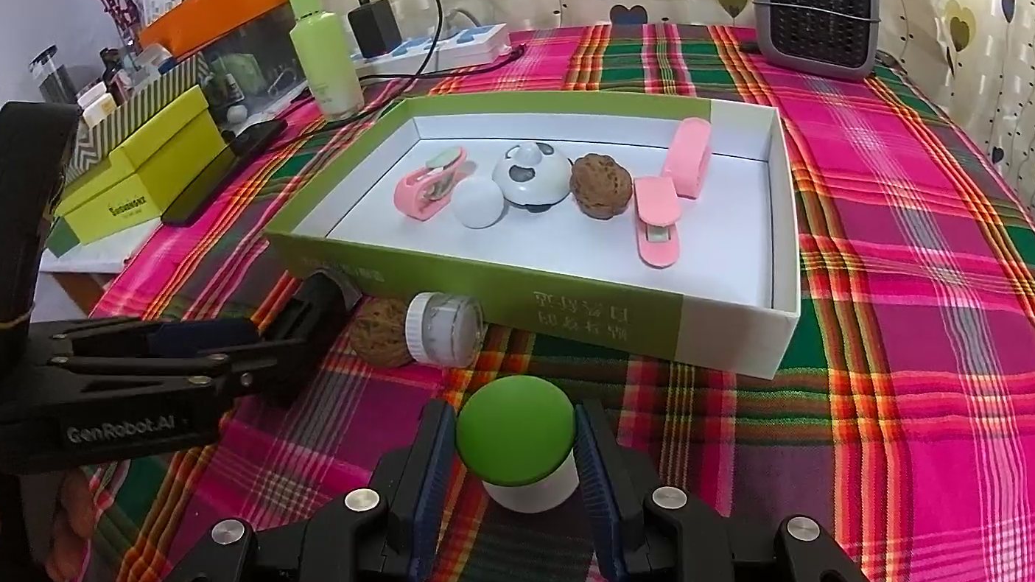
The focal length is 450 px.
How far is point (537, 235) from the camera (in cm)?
21.5
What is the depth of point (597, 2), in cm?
46.4
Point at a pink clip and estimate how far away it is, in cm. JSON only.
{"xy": [658, 208], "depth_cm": 17.4}
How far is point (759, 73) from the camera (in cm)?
31.3
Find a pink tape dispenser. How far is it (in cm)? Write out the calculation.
Pixel: (424, 191)
Opposite edges: (398, 209), (460, 168)
Size in pixels = √((460 - 398)² + (209 - 168)²) = 74 px
Actual size ≈ 4.1 cm
Distance from the camera = focal length × actual size / size in pixels = 450 × 4.1 / 74 = 24.9 cm
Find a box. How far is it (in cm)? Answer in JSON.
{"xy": [752, 255], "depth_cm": 17.7}
